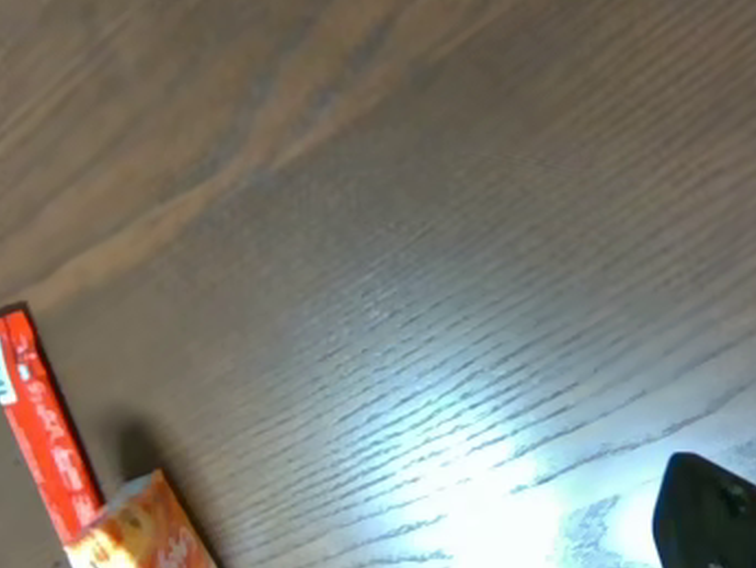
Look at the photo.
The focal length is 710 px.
**Question:** What is the fingertip distance to the red packet @ 25,387 (centimeters)? Tell me briefly.
**Answer:** About 27.3 cm.

**Question:** With depth held fixed, what translation aligns the gripper with the small crinkled packet @ 143,562 (centimeters)? Answer in a sentence.
**Answer:** Move the gripper 6.0 cm left and 16.6 cm down.

**Question:** If the hand keeps moving straight where it points, how far until the fingertips are level with the small crinkled packet @ 143,562 (centimeters)? Answer in a sentence.
**Answer:** It's 14.5 cm.

